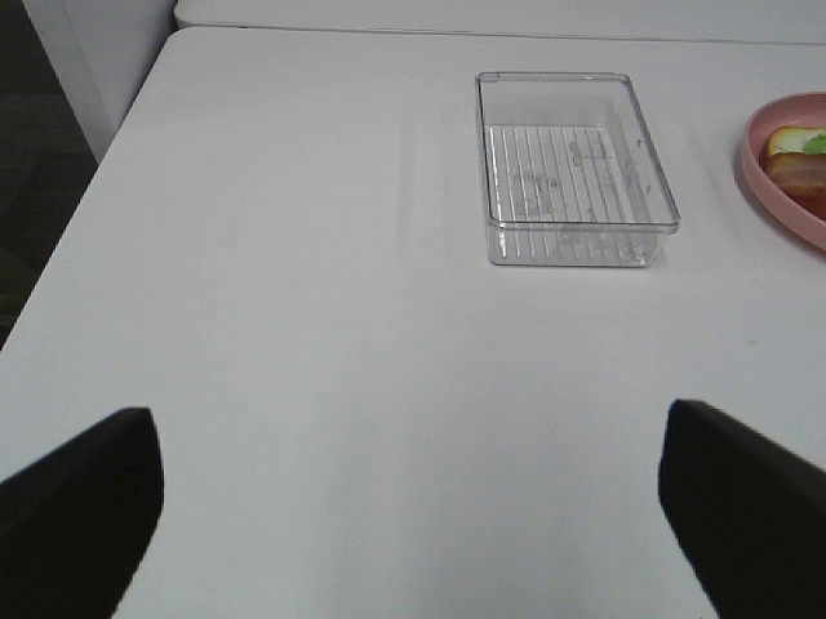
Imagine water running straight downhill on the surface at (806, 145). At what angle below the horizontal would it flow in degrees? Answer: 12
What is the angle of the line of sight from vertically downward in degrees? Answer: 38
